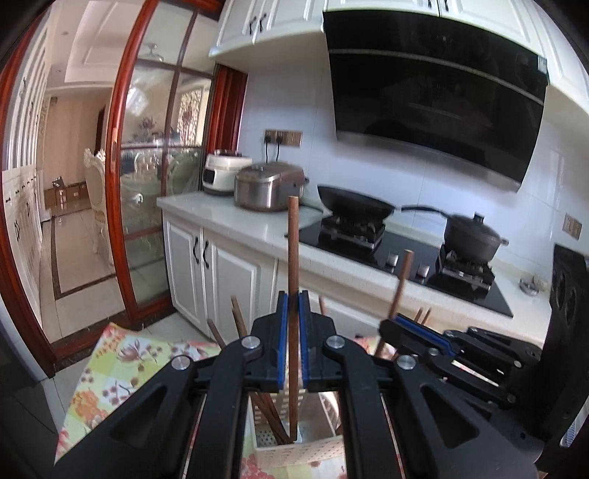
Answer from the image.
[request] What's the camera's distance to the point at (x=430, y=238)?
[reply] 92.5 cm
[request] Give the depth of the point at (x=305, y=199) relative to the camera.
[reply] 123.3 cm
[request] Between the point at (x=199, y=168) and the point at (x=226, y=99), how far is it?
[reply] 51.8 cm
[request] Checking: how far is the point at (x=226, y=99) from my camera right now?
[reply] 125.7 cm
[request] Could you estimate how far the point at (x=248, y=175) is from the camera?
[reply] 94.6 cm
[request] What distance separates the point at (x=130, y=181) from the camera?
[reply] 97.6 cm
[request] Which lies at a shorter distance from the camera: the point at (x=337, y=139) or the point at (x=199, y=168)?
[reply] The point at (x=337, y=139)
[request] Measure the point at (x=337, y=139) to the point at (x=430, y=238), straight line.
[reply] 67.7 cm
